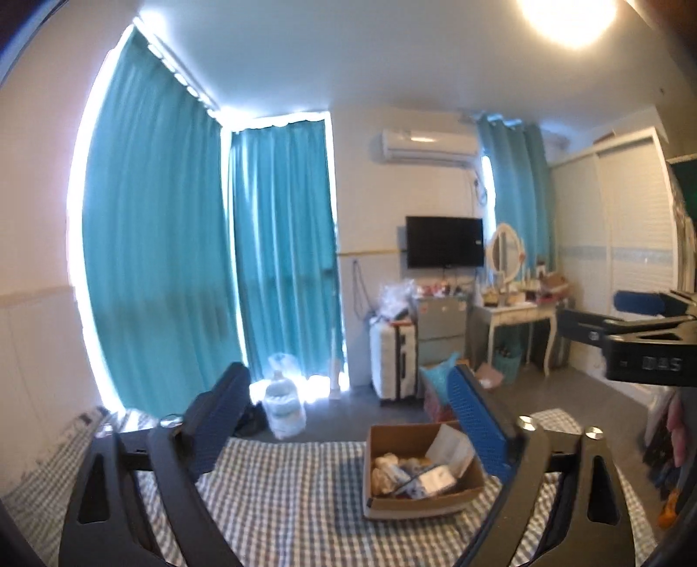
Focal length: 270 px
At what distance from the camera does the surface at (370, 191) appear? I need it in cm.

About 208.3 cm.

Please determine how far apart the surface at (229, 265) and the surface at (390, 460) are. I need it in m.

2.034 m

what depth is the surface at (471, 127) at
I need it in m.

Roughly 2.003 m from the viewpoint.

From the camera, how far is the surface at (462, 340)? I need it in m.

I'd estimate 1.881 m.

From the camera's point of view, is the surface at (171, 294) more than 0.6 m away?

yes

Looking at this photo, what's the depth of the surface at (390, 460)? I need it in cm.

Close to 47.3 cm.

